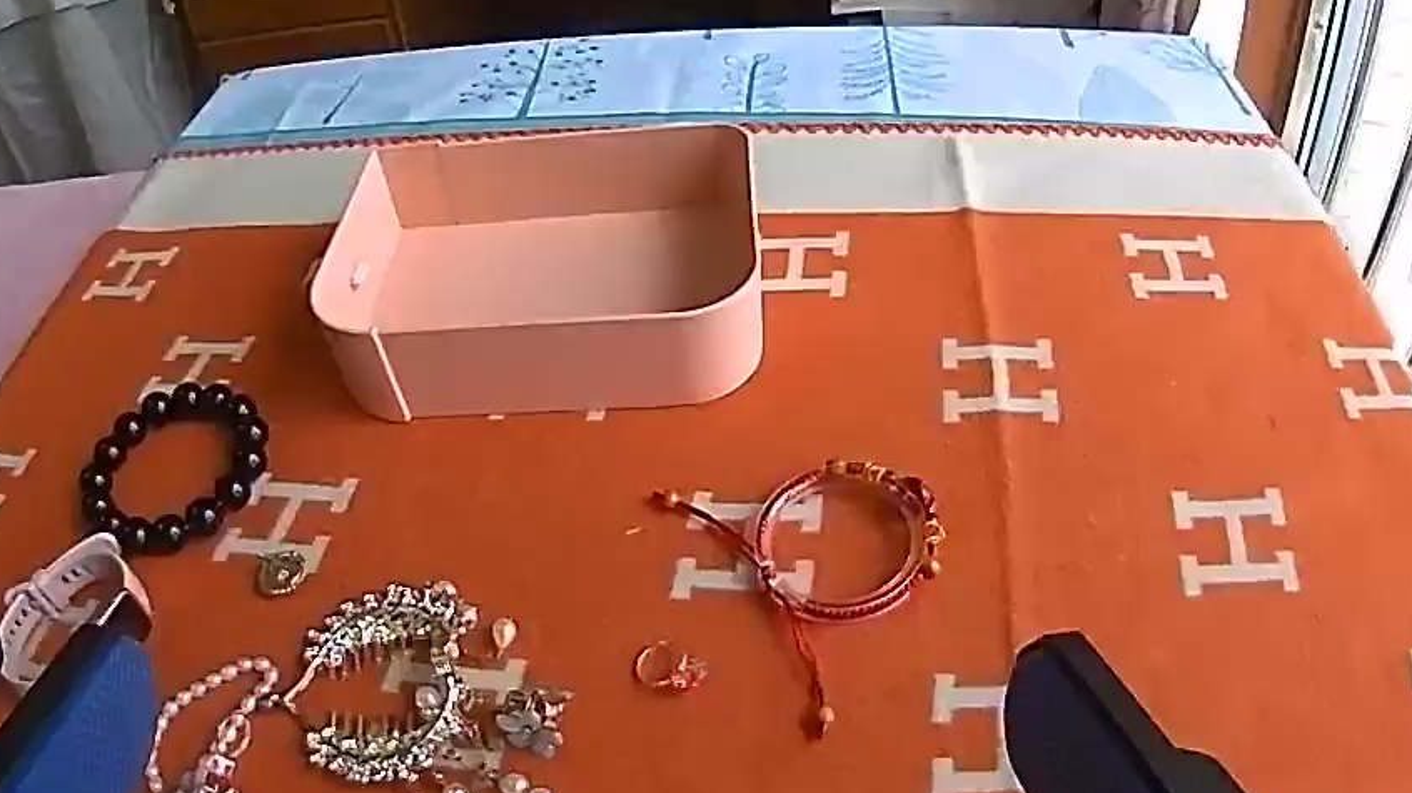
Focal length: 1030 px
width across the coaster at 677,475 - Can't see any coaster.
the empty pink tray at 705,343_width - 18.9 cm.
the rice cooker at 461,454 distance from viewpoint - Not in the image.
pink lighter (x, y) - Pink lighter not visible.
